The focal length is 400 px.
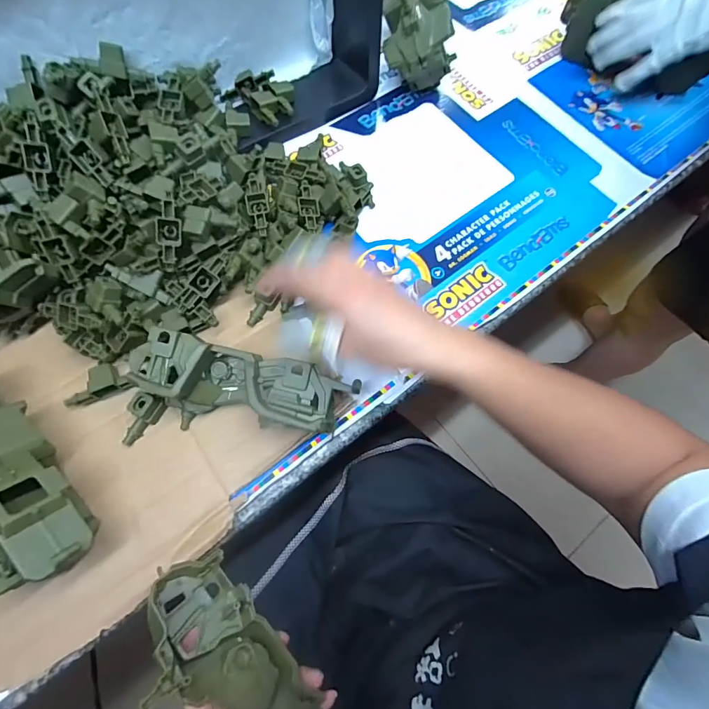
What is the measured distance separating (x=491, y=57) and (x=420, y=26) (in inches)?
5.39

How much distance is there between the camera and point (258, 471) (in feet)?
1.107

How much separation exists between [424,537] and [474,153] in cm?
43.6

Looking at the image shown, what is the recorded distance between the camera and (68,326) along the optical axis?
0.347m

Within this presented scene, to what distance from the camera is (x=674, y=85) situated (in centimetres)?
50.2

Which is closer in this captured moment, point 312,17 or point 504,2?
point 312,17

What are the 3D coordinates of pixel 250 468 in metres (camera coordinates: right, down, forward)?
(-0.089, 0.097, 0.337)

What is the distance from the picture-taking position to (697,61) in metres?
0.474

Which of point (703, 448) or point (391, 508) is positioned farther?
point (391, 508)

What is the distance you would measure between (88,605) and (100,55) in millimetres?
464

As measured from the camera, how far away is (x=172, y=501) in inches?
12.80

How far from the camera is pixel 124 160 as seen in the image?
0.356 m

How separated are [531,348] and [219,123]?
3.779 ft

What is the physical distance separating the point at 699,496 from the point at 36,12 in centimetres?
60.6

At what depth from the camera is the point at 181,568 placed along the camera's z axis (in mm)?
272

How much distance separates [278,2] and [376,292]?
36.7 centimetres

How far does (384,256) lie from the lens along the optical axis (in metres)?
0.419

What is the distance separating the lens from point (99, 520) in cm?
31.7

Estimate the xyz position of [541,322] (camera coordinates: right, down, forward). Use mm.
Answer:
(594, -99, 1282)

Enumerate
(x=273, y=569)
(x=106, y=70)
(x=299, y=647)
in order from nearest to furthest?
(x=106, y=70)
(x=299, y=647)
(x=273, y=569)

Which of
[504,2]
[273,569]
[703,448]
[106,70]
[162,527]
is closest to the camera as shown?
[703,448]

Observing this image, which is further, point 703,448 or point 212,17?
point 212,17

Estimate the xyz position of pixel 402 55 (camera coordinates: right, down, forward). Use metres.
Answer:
(0.053, -0.336, 0.450)
